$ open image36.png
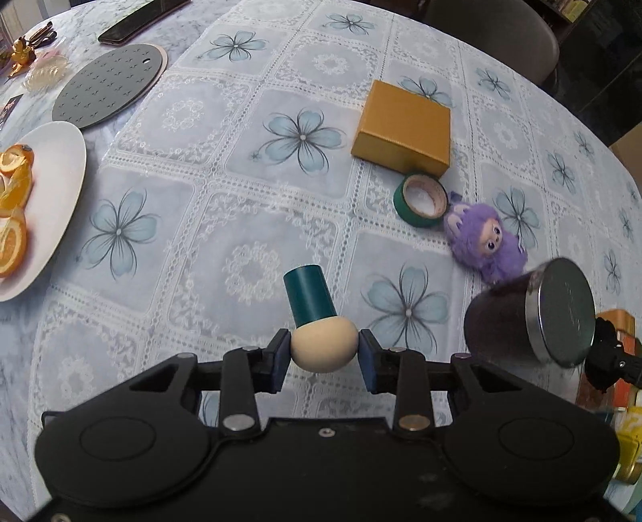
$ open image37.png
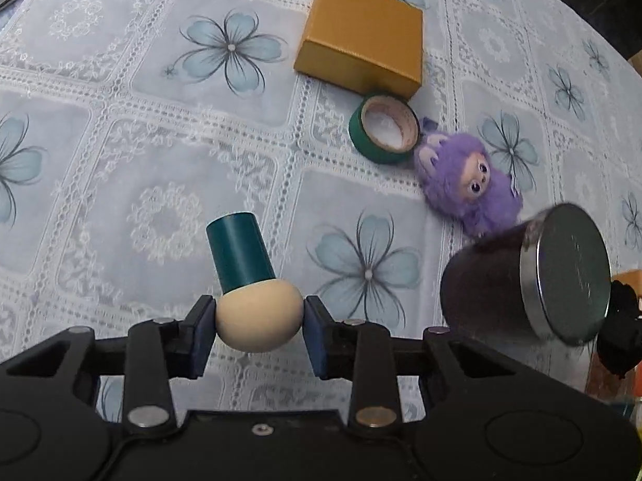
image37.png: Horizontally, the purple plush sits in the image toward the right.
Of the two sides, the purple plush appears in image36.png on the right.
